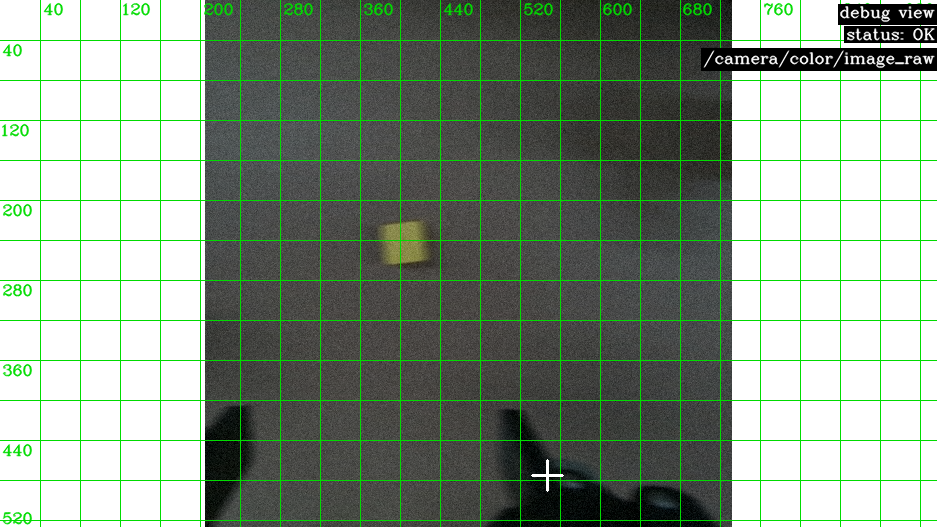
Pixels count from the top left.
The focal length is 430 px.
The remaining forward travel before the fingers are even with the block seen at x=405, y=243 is 0.38 metres.
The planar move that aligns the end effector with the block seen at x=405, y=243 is 0.01 metres to the right and 0.04 metres up.
